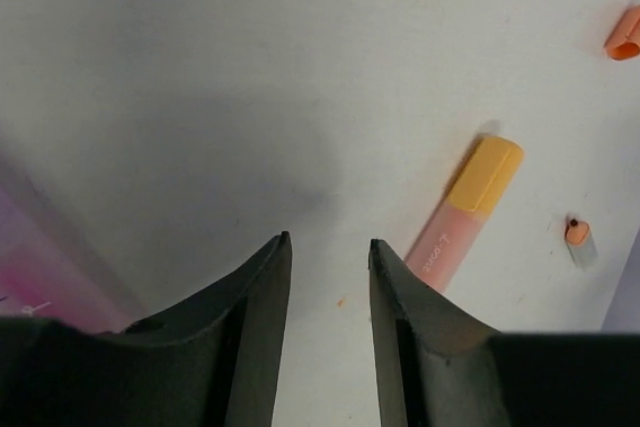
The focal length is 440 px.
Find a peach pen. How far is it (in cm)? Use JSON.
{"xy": [443, 245], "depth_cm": 22.6}
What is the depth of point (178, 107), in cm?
12.6
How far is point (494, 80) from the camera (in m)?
0.225
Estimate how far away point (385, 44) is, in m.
0.169
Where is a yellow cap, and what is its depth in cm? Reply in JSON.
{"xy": [480, 185], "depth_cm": 22.3}
